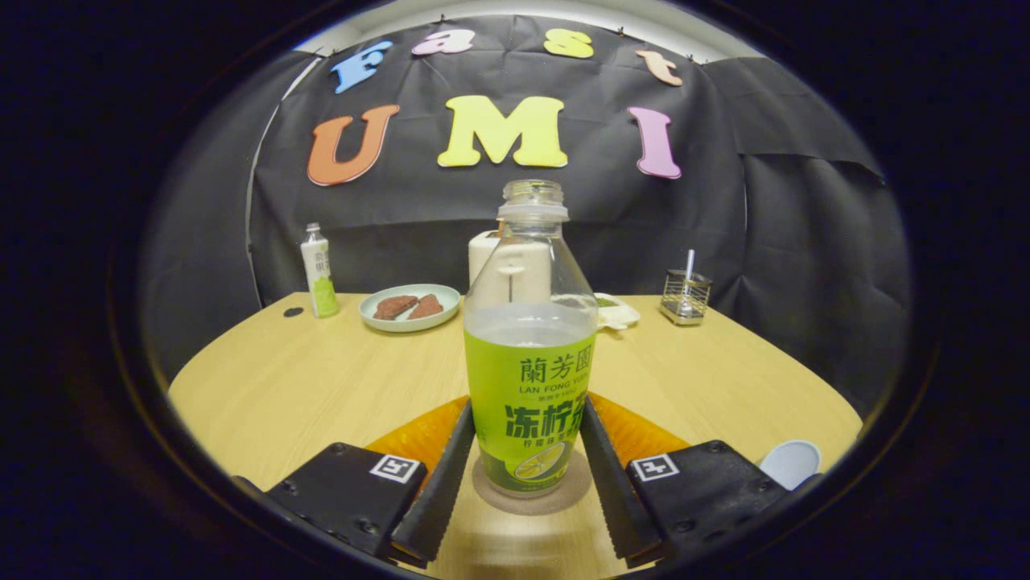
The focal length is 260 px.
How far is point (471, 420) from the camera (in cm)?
12.3
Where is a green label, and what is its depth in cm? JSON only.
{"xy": [527, 381], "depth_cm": 9.9}
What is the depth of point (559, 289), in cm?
10.5
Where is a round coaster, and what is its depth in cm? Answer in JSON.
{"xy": [577, 474], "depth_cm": 14.5}
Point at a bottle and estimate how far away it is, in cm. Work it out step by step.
Location: (531, 303)
Opposite edges: (465, 338), (594, 338)
Apparent span = 594 - 465 = 129 px
True span ≈ 5.5 cm
Depth = focal length * true span / apparent span = 260 * 5.5 / 129 = 11.1 cm
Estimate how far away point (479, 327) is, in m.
0.105
